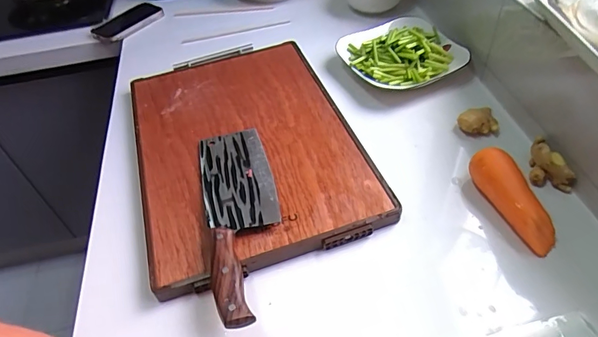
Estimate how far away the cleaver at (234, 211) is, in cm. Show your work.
Edges: (235, 132), (253, 322)
True size ~ 22.8 cm
Size in the image = sqrt((253 - 235)**2 + (322 - 132)**2) = 191 px
Focal length ~ 420 px
Distance = focal length * true size / size in the image = 420 * 22.8 / 191 = 50.1 cm
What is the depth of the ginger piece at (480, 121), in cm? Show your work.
Edges: (456, 121), (497, 121)
True size ~ 5.9 cm
Size in the image = 497 - 456 = 41 px
Distance = focal length * true size / size in the image = 420 * 5.9 / 41 = 60.4 cm
